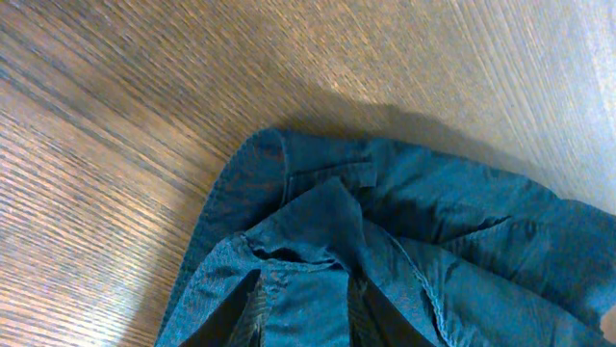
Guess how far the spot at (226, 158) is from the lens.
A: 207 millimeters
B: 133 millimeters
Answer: B
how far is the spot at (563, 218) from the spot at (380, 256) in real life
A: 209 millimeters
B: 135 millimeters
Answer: A
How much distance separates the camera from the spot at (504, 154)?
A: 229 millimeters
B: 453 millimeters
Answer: A
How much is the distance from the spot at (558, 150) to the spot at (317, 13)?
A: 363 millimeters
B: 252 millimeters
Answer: B
